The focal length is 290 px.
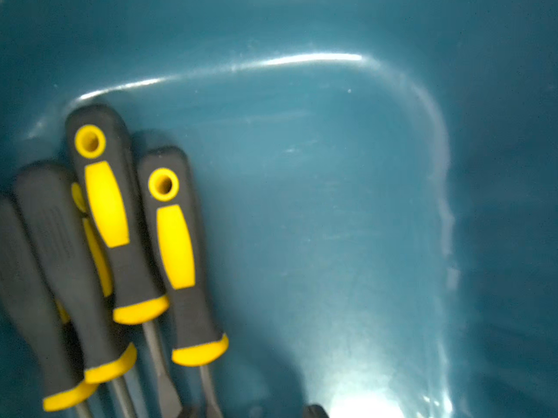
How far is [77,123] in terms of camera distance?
0.078 m

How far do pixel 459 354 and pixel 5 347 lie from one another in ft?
0.488

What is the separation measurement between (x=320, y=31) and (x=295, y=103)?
0.065ft

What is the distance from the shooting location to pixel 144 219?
83mm

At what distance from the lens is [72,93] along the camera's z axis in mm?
92

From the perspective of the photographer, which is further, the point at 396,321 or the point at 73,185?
the point at 396,321

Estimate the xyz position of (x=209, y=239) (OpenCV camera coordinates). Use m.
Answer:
(-0.024, 0.010, 0.096)

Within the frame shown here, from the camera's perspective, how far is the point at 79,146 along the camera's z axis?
7.8 centimetres

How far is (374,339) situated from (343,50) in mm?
89

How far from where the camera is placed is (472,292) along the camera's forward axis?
0.097 m

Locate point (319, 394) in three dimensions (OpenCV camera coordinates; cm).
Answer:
(1.4, 6.0, 9.7)

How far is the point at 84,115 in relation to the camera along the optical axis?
79mm

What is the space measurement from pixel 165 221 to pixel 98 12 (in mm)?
56

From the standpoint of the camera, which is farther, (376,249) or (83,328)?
(376,249)

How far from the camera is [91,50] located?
8.8cm

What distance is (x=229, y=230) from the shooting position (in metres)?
0.096

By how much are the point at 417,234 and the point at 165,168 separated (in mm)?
82

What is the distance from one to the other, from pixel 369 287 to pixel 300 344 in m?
0.029

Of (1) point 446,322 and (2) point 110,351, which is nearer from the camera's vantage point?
(2) point 110,351

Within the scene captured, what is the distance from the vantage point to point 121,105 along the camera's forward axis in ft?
0.310

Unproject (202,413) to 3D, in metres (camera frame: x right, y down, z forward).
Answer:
(-0.026, 0.066, 0.092)
